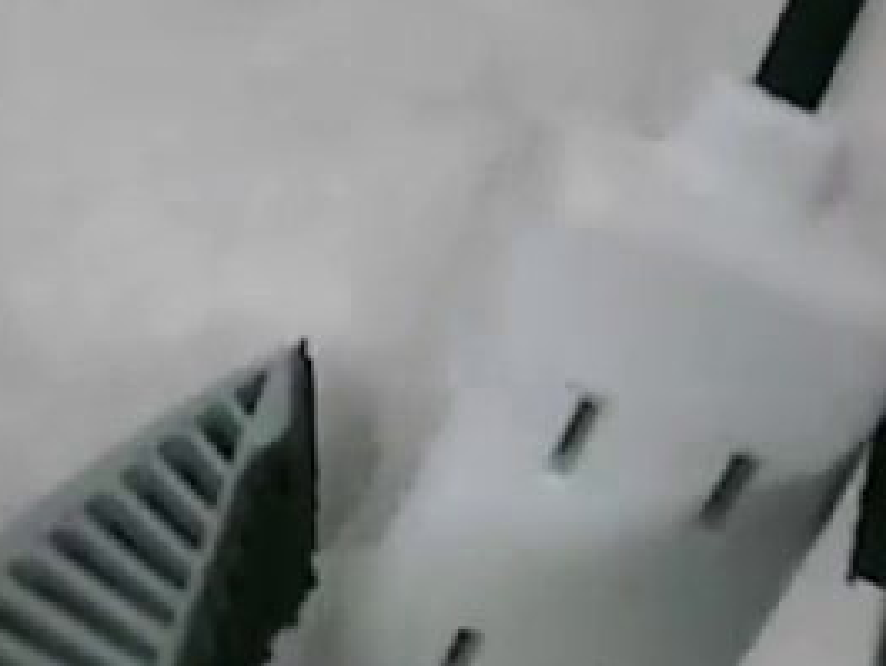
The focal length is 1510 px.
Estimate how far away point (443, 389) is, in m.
0.115
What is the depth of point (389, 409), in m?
0.130
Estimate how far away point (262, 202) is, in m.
0.126
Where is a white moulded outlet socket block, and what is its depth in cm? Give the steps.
Position in the image: (677, 356)
Endpoints: (458, 342), (814, 534)
Size in the image = √((814 - 458)² + (534 - 342)²) = 404 px
Physical size ≈ 3.1 cm
Depth = focal length · physical size / size in the image = 1510 · 3.1 / 404 = 11.6 cm
